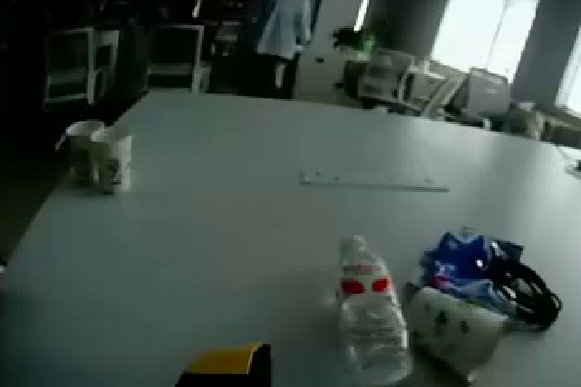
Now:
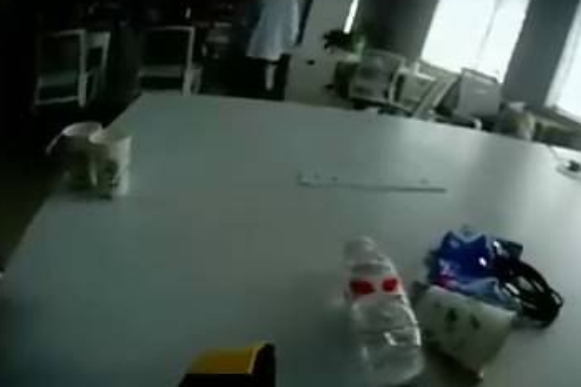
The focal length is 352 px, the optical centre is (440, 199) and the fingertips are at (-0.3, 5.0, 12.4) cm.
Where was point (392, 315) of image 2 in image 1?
[381, 316]
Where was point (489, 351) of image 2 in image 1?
[479, 355]
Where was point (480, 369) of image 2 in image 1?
[470, 373]
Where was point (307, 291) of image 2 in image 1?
[305, 290]
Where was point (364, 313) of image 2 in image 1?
[354, 313]
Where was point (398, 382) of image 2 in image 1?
[385, 384]
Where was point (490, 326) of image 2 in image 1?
[481, 330]
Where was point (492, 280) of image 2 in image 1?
[487, 282]
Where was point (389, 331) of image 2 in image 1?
[377, 332]
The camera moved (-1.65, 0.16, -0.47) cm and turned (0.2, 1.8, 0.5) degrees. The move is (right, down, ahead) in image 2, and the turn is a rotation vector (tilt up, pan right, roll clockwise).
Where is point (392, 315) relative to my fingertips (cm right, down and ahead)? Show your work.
Same point in image 1: (381, 316)
Lens distortion: small
With the camera's turn undone = (381, 316) rotated by (-0.2, -1.8, -0.5) degrees = (371, 319)
Parallax in x = 371 - 392 = -21 px
Pixels from centre = 371 - 440 = -69 px
Depth = (focal length × move right - pixels from centre × move ahead) / parallax = (352 × (-1.65) - (-69) × (-0.47)) / (-21) = (-580.8 - 32.43) / (-21) = -613.23 / (-21) = 29.2 cm
Right of the camera ≈ -4.2 cm
Down from the camera ≈ 10.1 cm
Offset = (right, down, depth) - fingertips = (-4.2, 10.1, 29.2) - (-0.3, 5.0, 12.4) = (-3.9, 5.1, 16.8) cm
Between the fingers? no
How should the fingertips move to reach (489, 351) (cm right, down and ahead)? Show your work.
Same point in image 1: (479, 355)
Lens distortion: large, but it has little effect on this depth
With the camera's turn undone = (479, 355) rotated by (-0.2, -1.8, -0.5) degrees = (469, 356)
Parallax in x = 469 - 489 = -20 px
Pixels from centre = 469 - 440 = 29 px
Depth = (focal length × move right - pixels from centre × move ahead) / parallax = (352 × (-1.65) - 29 × (-0.47)) / (-20) = (-580.8 - (-13.63)) / (-20) = -567.17 / (-20) = 28.4 cm
Right of the camera ≈ 4.2 cm
Down from the camera ≈ 13.2 cm
Offset = (right, down, depth) - fingertips = (4.2, 13.2, 28.4) - (-0.3, 5.0, 12.4) = (4.5, 8.2, 16.0) cm
Between the fingers? no
